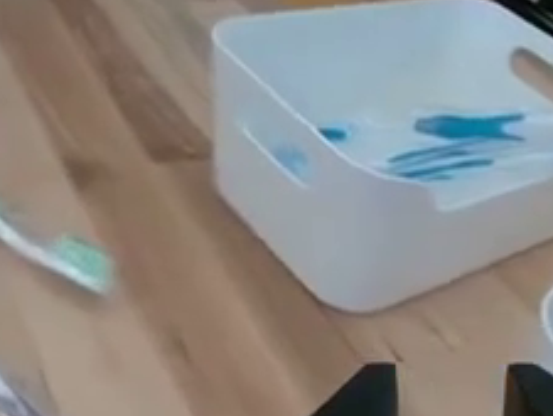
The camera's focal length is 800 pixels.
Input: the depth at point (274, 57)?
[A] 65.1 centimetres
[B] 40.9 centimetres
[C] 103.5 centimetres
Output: [B]
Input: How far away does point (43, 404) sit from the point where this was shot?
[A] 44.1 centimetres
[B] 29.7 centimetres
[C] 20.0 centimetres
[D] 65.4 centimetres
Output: [B]
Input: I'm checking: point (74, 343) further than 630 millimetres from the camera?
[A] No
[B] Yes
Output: [A]
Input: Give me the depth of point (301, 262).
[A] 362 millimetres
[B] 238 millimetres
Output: [A]
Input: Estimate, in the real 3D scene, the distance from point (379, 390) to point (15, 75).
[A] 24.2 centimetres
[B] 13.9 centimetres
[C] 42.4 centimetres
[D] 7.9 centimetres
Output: [C]
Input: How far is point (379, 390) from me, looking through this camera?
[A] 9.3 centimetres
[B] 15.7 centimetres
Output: [A]
